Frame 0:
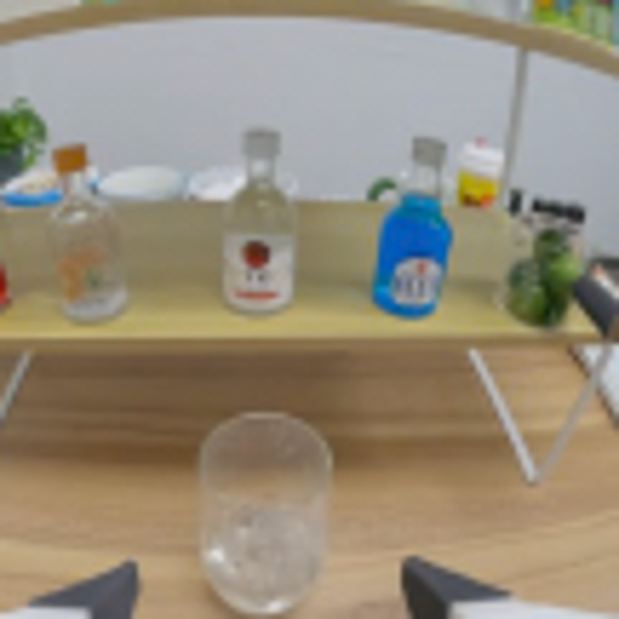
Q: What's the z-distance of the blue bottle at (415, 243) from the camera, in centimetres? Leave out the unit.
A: 26
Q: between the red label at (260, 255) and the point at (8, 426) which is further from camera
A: point at (8, 426)
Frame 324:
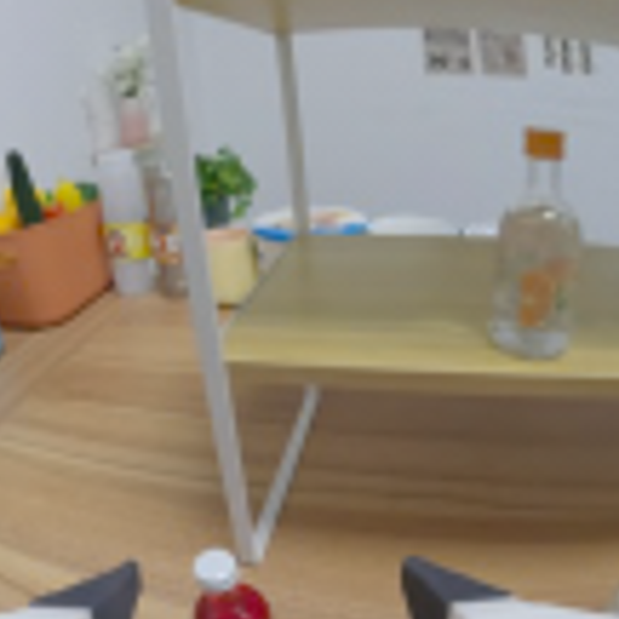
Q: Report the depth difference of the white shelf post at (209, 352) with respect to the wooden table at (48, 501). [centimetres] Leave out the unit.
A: -12
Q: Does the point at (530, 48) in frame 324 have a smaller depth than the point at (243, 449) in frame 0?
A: Nope
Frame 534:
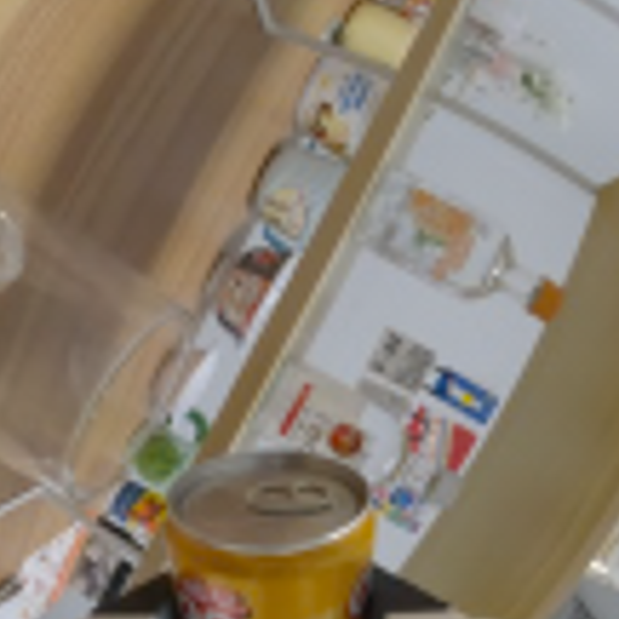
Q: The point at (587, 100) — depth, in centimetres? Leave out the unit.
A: 130
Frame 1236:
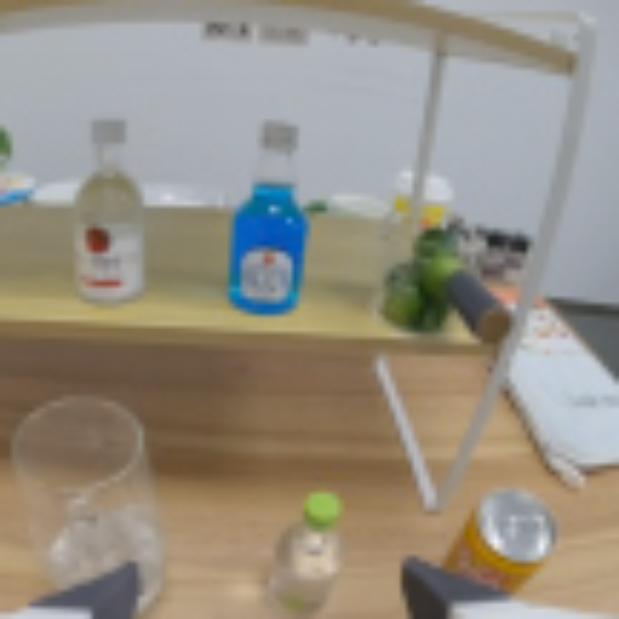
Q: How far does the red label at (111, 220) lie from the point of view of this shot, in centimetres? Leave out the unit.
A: 23
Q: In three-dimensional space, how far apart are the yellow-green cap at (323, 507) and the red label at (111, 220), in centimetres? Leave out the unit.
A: 18
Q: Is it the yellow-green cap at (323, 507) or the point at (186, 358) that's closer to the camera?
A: yellow-green cap at (323, 507)
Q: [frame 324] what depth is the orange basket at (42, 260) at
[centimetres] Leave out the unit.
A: 60
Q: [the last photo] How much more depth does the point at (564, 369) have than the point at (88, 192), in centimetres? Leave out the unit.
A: 31
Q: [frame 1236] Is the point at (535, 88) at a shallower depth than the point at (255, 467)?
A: Nope
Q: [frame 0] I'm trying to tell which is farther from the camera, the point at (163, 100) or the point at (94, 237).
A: point at (163, 100)
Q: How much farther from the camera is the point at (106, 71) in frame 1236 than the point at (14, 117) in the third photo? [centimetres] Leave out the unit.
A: 153
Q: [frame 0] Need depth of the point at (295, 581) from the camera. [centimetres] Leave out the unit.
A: 24
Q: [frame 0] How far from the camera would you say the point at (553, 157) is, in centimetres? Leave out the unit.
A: 215
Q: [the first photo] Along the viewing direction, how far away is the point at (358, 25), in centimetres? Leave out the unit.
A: 176
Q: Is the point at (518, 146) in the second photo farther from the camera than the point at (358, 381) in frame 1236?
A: Yep
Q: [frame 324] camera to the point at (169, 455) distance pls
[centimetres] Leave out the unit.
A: 40
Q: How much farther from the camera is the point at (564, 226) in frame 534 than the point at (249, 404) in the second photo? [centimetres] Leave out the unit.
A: 149
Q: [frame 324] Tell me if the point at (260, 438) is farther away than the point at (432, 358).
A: Yep
